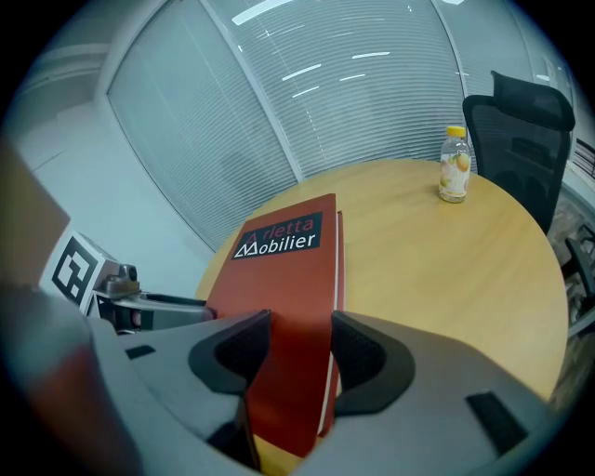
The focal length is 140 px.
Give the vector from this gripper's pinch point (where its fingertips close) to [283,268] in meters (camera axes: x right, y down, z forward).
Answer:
(-0.008, -0.028, 0.019)

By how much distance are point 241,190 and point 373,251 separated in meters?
0.866

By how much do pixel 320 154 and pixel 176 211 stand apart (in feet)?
4.057

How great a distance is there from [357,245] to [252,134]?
770mm

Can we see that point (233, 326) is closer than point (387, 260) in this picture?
Yes

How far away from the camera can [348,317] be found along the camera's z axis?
0.262 feet

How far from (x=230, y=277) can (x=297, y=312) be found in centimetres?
8.8

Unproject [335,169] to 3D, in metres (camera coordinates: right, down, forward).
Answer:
(0.191, -0.381, 0.688)

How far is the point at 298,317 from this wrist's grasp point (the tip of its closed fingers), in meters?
0.011

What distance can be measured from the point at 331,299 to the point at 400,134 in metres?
0.889

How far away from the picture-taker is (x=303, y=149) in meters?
0.664

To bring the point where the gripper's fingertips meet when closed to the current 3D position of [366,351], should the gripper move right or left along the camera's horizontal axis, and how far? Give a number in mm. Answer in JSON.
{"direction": "right", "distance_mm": 39}

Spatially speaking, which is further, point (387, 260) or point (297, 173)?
point (297, 173)

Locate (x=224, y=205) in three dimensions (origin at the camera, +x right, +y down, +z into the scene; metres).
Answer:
(-0.543, -0.254, 0.930)

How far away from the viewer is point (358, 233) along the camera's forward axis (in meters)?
0.290

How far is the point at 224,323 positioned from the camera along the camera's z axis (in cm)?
6.6

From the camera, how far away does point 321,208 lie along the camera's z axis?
0.146 meters

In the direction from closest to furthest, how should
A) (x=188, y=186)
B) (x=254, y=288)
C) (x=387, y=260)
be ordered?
(x=254, y=288)
(x=387, y=260)
(x=188, y=186)

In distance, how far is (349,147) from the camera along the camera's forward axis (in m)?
0.627

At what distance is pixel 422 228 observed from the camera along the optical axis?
8.84 inches

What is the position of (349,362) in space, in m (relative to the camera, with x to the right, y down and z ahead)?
(0.029, 0.071, 0.065)

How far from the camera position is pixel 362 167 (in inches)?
22.45

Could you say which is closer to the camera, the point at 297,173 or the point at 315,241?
the point at 315,241

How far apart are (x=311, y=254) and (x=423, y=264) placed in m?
0.197

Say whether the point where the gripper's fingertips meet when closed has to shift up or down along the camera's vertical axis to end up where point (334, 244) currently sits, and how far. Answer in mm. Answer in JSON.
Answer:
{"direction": "up", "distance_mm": 49}

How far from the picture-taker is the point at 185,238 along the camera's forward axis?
104.2 cm

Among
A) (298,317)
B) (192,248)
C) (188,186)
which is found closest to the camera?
(298,317)
